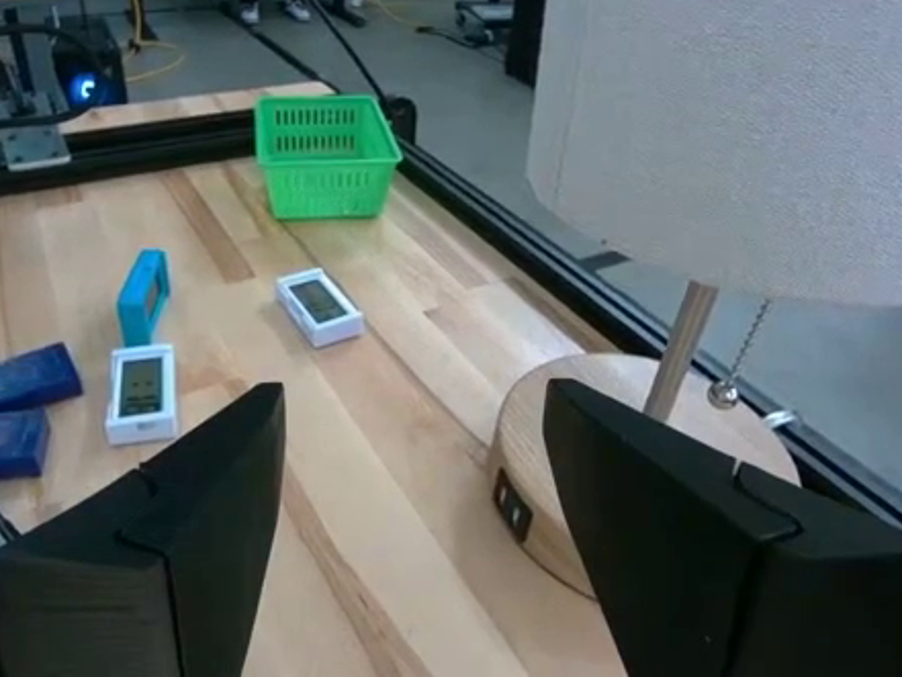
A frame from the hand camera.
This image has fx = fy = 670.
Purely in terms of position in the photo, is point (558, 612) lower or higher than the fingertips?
Point (558, 612) is lower in the photo.

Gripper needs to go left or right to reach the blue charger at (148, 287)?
The blue charger at (148, 287)? left.

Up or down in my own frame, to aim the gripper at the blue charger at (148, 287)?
Move the gripper down.

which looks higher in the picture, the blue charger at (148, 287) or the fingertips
The blue charger at (148, 287) is higher in the picture.

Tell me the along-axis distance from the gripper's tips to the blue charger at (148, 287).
About 0.295m, forward only.

